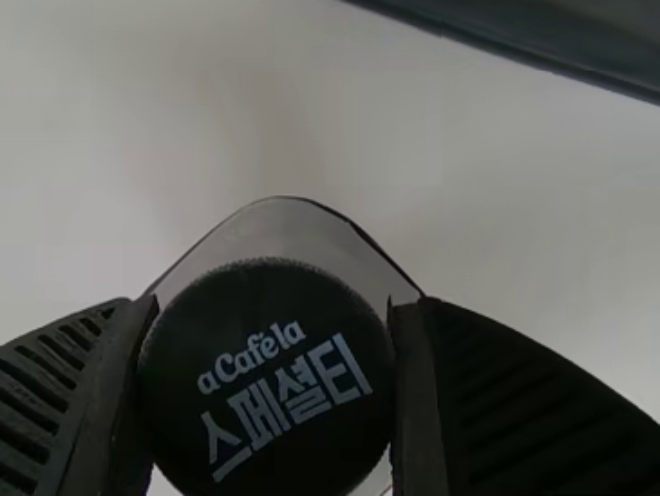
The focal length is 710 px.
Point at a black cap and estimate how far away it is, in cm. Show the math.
Pixel: (266, 364)
Edge pixels: (138, 390), (391, 390)
Size in pixels = 391 − 138 = 253 px
True size ≈ 3.5 cm
Distance from the camera = focal length × true size ÷ size in pixels = 710 × 3.5 ÷ 253 = 9.8 cm
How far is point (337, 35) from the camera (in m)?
0.306
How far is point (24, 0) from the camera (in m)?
0.301
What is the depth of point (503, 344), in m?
0.101
